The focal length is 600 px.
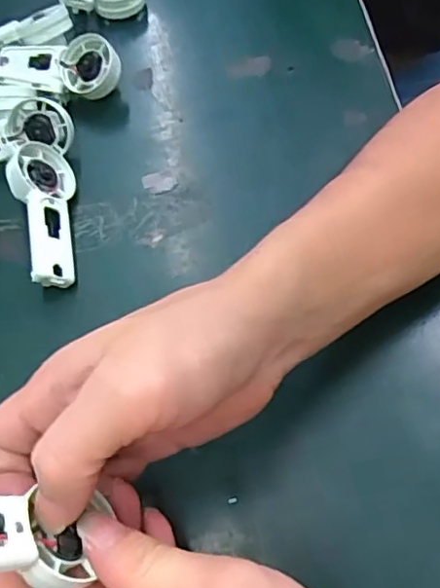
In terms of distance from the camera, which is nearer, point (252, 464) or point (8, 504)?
point (8, 504)

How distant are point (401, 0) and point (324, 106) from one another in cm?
39.3

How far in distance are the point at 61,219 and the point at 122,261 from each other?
0.144ft

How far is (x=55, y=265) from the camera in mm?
345

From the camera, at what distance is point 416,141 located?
299 millimetres

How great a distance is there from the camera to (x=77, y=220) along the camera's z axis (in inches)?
14.93

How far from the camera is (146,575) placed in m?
0.19

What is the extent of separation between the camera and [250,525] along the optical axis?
0.28 m

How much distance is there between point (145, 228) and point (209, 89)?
0.410ft

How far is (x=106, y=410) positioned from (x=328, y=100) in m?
0.32

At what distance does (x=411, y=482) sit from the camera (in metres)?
0.30

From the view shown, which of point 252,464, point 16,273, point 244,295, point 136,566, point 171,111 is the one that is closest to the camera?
point 136,566

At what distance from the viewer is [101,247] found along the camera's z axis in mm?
368

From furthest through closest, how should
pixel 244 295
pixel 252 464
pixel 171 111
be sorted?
pixel 171 111, pixel 252 464, pixel 244 295

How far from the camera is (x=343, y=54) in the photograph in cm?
44.0

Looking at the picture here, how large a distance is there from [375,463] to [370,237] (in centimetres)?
11.9

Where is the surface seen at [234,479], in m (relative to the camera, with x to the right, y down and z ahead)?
(0.007, 0.091, 0.289)

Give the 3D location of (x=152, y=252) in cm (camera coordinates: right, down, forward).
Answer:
(-4.1, -2.5, 36.8)

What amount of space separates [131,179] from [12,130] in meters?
0.09

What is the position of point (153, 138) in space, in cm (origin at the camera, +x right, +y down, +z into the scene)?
(-4.5, -10.5, 41.1)

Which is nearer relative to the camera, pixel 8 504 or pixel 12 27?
pixel 8 504

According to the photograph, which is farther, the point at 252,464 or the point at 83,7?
the point at 83,7

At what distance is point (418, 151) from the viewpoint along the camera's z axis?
292mm
